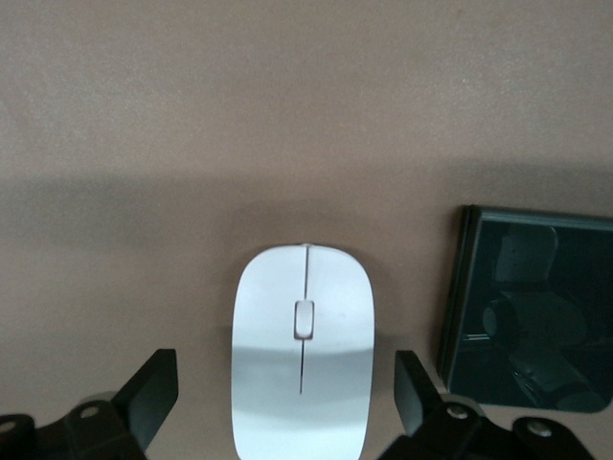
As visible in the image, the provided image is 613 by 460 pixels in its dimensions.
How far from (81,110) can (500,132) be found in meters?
0.168

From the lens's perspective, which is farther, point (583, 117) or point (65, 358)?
point (65, 358)

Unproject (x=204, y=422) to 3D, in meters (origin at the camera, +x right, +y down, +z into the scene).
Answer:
(-0.051, 0.091, 0.178)

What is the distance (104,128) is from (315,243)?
0.322 ft

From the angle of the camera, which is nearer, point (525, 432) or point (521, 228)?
point (525, 432)

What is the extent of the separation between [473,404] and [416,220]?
75 millimetres

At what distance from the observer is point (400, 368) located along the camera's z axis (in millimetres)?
143

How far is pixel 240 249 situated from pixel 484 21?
5.14 inches

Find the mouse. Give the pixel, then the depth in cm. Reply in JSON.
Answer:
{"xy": [303, 350], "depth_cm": 14.4}

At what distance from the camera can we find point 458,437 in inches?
3.80

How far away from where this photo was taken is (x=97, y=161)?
15.3 cm

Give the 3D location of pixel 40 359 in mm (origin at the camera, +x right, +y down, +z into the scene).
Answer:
(-126, 59, 173)

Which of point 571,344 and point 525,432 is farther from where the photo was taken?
point 571,344

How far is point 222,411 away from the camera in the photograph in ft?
0.579

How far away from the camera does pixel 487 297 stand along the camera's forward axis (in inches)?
5.81

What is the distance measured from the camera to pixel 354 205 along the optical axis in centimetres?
15.4

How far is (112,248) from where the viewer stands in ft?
0.527

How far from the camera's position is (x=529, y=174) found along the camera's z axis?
0.150 metres
